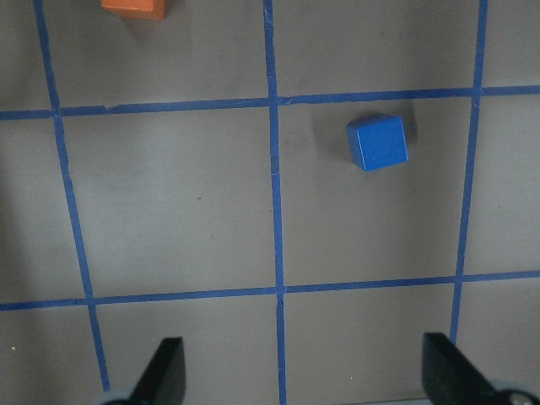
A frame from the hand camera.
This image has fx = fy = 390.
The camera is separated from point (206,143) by 45.9 cm.
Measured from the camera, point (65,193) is 46.8 cm away.
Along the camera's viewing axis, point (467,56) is 44.5 cm out.
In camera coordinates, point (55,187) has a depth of 46.6 cm.
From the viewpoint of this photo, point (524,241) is 51.0 cm away.
